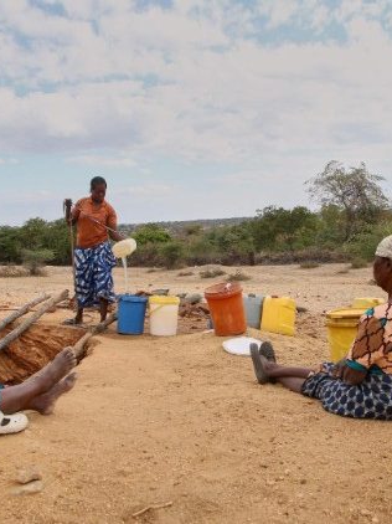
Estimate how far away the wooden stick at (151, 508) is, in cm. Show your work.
Edges: (129, 516), (172, 502)
True size ≈ 19.4 cm
Size in the image = √((172 - 129)² + (516 - 502)²) = 45 px
Focal length ≈ 580 px
Depth = focal length × true size / size in the image = 580 × 19.4 / 45 = 250.0 cm
